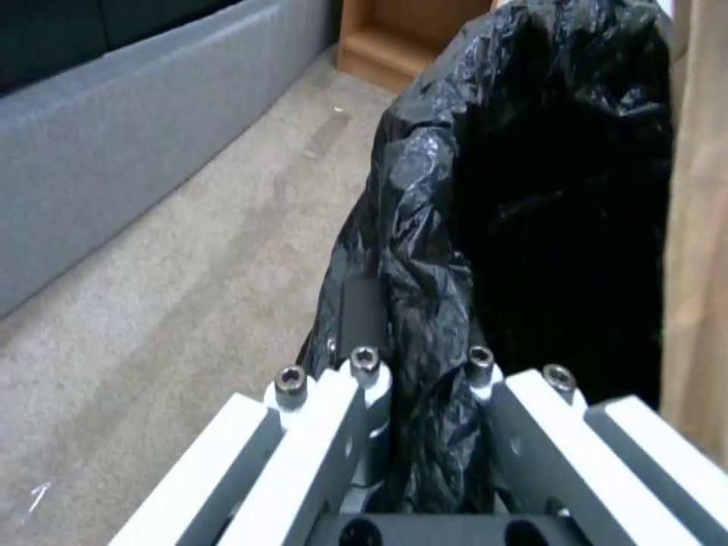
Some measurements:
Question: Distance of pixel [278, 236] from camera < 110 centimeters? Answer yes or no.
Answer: yes

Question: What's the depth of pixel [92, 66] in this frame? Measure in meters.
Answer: roughly 0.476 meters

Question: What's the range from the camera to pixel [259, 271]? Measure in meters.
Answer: roughly 0.587 meters

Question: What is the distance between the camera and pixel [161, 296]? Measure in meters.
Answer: roughly 0.520 meters

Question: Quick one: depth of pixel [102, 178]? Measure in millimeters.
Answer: roughly 511 millimeters

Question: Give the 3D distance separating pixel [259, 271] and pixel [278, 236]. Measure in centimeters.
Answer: roughly 7.4 centimeters

